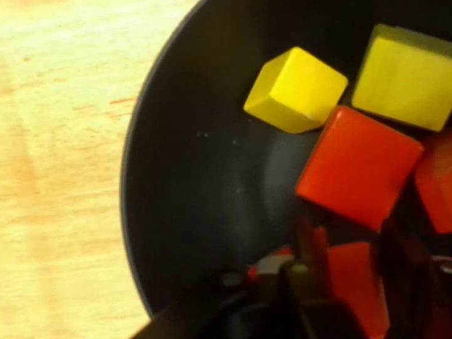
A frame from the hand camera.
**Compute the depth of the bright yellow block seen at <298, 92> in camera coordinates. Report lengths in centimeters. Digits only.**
16.2

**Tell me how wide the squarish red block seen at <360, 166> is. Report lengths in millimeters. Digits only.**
35

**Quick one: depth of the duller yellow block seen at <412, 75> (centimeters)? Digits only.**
16.1

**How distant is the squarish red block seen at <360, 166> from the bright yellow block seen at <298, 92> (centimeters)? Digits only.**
3.4

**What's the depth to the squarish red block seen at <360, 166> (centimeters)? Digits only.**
16.2

